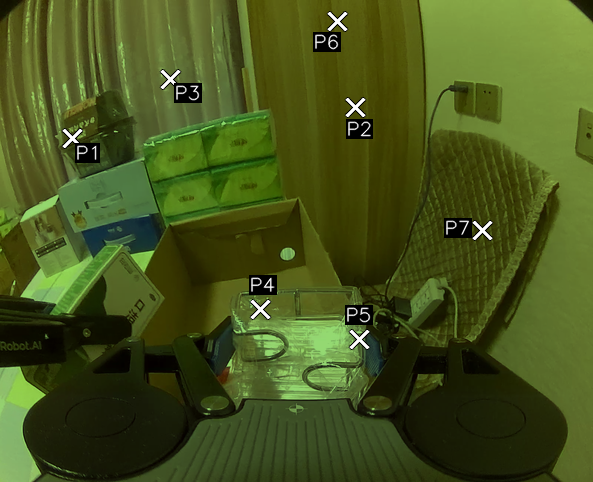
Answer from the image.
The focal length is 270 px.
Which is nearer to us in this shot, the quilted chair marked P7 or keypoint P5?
Keypoint P5.
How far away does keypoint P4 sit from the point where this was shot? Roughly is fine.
Approx. 0.13 metres.
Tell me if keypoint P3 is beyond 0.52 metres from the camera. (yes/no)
Yes.
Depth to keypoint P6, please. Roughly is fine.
Approx. 0.52 metres.
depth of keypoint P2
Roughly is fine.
Approx. 0.67 metres.
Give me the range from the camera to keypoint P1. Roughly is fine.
Approx. 0.42 metres.
